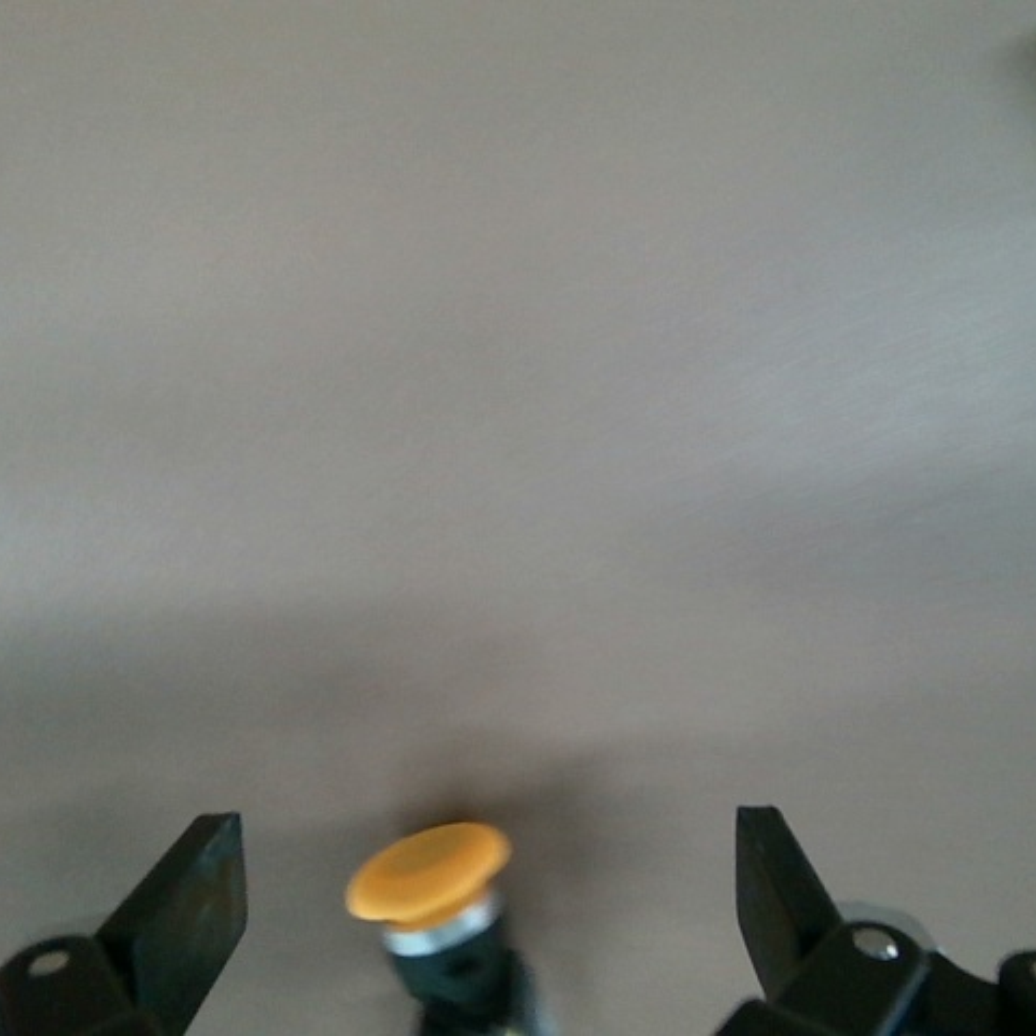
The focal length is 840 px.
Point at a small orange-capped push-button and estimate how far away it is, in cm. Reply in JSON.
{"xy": [428, 875], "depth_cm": 20.1}
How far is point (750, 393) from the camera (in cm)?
22.3
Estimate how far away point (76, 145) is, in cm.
21.8
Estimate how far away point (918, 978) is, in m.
0.098
